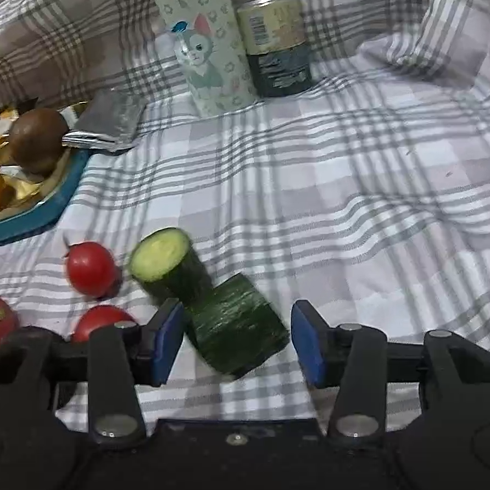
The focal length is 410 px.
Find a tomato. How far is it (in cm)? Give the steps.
Location: (92, 273)
Endpoints: (78, 243), (103, 296)
Apparent size = √((103 − 78)² + (296 − 243)²) = 59 px
Actual size ≈ 3.5 cm
Depth = focal length × actual size ÷ apparent size = 410 × 3.5 ÷ 59 = 24.3 cm
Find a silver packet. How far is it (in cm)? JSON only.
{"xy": [107, 124], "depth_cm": 37.9}
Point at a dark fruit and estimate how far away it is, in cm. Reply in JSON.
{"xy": [37, 131], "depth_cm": 33.4}
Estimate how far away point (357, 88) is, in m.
0.34
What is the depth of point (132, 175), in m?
0.34
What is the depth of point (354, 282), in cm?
20.0
